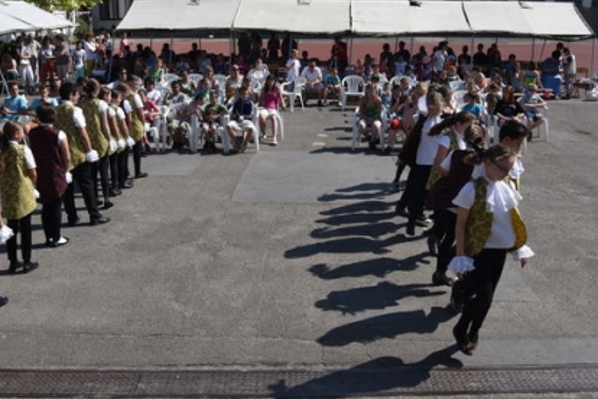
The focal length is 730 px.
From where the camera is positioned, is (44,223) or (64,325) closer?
(64,325)

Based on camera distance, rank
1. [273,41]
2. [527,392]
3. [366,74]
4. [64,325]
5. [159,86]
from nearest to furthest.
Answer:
[527,392]
[64,325]
[159,86]
[366,74]
[273,41]

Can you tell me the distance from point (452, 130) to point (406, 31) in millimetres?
13682

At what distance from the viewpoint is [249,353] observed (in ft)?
19.1

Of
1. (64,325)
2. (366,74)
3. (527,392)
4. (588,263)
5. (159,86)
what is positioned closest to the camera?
(527,392)

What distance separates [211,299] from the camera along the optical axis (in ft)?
22.3

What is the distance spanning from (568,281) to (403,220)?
7.81 feet

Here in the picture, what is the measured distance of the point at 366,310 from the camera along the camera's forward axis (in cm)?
657

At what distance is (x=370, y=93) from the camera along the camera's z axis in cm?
1316

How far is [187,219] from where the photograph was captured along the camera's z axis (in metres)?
9.17

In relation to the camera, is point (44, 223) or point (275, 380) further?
point (44, 223)

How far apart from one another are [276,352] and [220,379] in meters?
0.59

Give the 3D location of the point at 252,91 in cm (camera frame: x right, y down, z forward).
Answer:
(-99, -228, 1533)

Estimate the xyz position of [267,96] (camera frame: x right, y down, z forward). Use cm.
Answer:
(-62, -208, 1453)

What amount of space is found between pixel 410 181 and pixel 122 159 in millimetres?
4161

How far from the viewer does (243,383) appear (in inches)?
211

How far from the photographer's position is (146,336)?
6102 mm

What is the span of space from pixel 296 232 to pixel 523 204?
10.7 feet

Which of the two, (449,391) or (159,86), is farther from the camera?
(159,86)

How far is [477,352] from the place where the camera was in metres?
5.81

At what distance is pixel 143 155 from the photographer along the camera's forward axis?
507 inches

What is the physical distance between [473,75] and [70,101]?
27.5ft

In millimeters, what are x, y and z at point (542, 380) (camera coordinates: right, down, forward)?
(1775, 1317, 5388)
